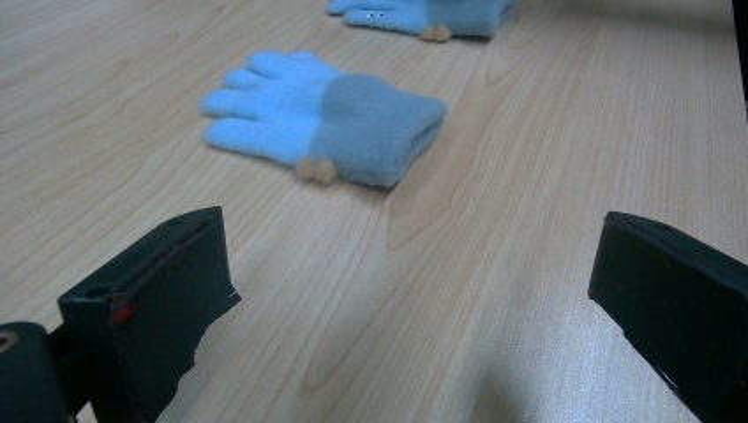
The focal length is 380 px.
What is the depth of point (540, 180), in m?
0.171
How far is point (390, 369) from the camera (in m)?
0.120
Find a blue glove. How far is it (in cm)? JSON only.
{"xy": [314, 118], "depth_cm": 18.7}
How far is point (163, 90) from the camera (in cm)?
22.7
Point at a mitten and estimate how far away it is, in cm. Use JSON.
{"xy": [438, 20], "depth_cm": 25.2}
